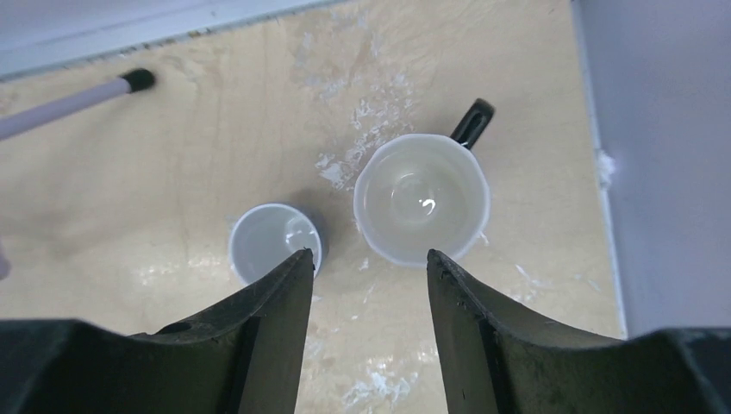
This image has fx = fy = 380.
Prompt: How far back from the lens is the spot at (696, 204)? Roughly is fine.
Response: 26 cm

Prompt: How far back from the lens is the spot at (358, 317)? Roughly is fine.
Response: 35 cm

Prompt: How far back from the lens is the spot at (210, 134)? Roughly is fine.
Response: 36 cm

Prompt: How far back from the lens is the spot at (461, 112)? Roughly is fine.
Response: 33 cm

